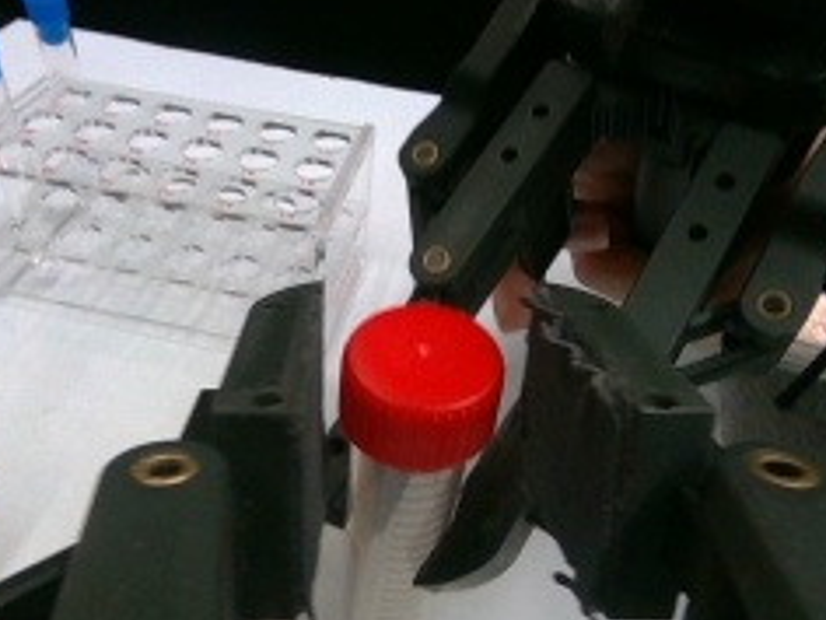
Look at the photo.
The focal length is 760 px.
- What's the grasp width for the red cap near (421,362)? Answer in mm.
= 20
- What depth does the camera see the red cap near (421,362) at? Answer in mm.
= 98
